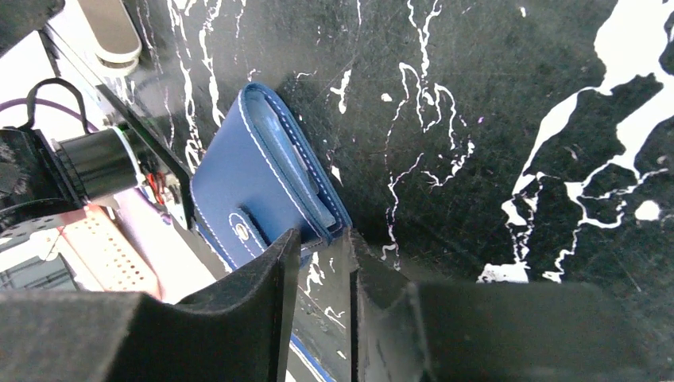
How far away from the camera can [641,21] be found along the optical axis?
0.208ft

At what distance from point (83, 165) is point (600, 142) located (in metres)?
0.362

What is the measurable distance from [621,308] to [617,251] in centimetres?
1.6

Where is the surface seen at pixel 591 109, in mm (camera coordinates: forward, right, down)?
(74, 55, -18)

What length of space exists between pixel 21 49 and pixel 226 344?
643 mm

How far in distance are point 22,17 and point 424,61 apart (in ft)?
0.556

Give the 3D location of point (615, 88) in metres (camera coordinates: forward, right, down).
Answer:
(0.069, 0.057, -0.022)

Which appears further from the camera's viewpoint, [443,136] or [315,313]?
[315,313]

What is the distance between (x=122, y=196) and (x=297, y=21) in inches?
22.18

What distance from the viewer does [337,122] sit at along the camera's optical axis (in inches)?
5.18

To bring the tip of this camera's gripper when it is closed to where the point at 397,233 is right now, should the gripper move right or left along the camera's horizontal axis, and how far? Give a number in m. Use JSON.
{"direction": "right", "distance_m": 0.031}

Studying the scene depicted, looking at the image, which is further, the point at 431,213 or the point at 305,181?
the point at 305,181

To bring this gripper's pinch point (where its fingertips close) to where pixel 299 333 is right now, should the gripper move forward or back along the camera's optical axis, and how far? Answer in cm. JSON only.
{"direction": "forward", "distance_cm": 9.8}

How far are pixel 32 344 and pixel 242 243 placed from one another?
0.512 ft

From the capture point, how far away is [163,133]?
0.286 metres

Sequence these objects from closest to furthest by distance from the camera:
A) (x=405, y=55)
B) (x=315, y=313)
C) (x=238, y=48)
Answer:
(x=405, y=55) < (x=238, y=48) < (x=315, y=313)

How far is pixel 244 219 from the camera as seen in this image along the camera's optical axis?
0.168 meters

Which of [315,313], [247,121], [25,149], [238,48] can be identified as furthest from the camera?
[25,149]

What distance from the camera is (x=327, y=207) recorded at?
14.8 cm

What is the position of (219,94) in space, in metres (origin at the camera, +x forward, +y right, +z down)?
(0.190, -0.065, -0.055)

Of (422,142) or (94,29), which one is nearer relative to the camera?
(422,142)

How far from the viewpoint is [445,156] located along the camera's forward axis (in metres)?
0.104

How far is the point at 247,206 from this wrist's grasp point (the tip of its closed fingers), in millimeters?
41

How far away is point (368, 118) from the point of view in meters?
0.120

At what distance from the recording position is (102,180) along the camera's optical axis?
0.313m

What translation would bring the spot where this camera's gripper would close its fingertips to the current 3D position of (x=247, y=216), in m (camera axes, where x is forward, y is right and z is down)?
(0.020, -0.036, -0.007)

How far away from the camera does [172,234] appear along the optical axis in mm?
404
